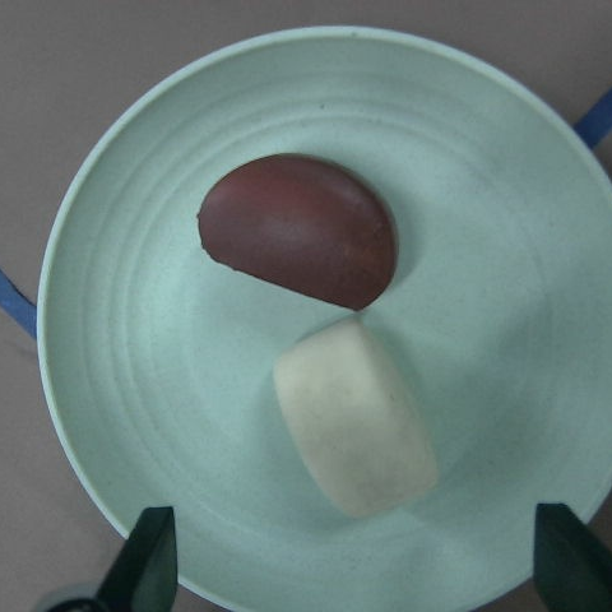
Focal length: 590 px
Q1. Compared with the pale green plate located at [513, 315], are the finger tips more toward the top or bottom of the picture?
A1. bottom

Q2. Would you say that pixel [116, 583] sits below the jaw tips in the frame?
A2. yes

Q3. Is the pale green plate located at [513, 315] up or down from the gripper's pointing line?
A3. up

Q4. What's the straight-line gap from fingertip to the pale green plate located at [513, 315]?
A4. roughly 3.6 inches

